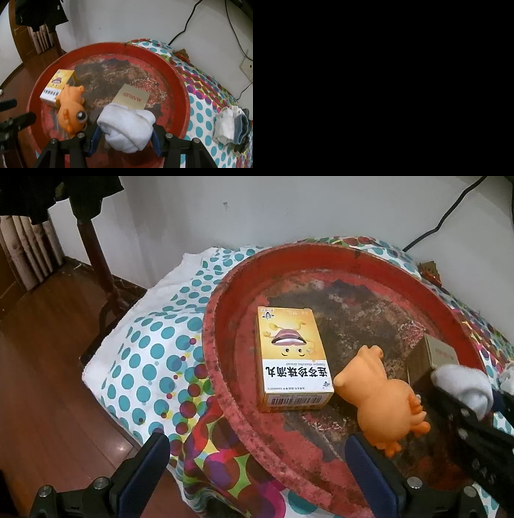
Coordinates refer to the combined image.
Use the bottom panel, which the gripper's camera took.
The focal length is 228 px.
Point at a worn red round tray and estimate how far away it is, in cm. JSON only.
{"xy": [221, 379], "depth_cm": 14.5}
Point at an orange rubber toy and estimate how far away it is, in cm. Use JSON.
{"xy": [384, 401], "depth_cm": 13.8}
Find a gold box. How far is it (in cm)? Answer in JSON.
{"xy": [440, 354], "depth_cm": 16.9}
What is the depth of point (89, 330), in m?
1.006
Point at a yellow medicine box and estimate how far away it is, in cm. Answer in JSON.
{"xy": [292, 357], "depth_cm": 16.8}
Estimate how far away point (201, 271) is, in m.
0.522
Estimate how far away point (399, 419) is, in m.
0.130
